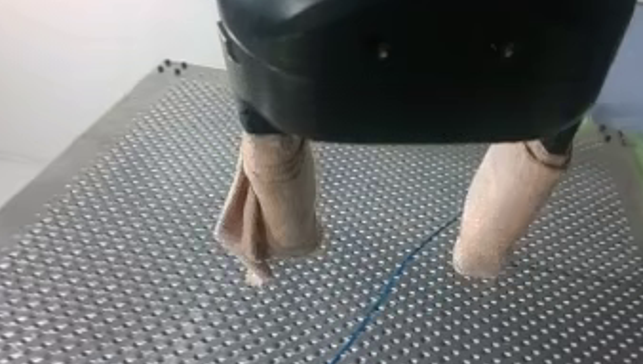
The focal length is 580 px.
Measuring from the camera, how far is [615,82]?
1.09 meters

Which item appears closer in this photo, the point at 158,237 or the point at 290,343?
the point at 290,343

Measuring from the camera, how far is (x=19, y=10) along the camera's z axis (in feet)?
5.42

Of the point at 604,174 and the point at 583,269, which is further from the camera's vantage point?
the point at 604,174

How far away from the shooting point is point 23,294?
60.4 centimetres

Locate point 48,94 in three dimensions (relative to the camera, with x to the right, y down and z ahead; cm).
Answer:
(-80.9, -25.9, 179.4)

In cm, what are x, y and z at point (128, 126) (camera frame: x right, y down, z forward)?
(-28.5, -8.1, 88.4)

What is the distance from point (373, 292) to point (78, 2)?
1.33 meters

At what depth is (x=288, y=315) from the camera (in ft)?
1.95

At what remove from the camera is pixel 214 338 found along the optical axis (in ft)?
1.86

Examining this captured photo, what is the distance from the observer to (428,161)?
84.8cm

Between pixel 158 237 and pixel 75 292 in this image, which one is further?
pixel 158 237

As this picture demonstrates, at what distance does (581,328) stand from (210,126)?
0.59 m

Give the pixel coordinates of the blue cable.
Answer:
(373, 309)

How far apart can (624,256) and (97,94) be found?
1.52 metres

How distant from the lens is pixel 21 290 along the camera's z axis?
23.97 inches

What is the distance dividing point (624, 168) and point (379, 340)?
52.8 cm

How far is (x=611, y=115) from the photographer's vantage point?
1017 mm
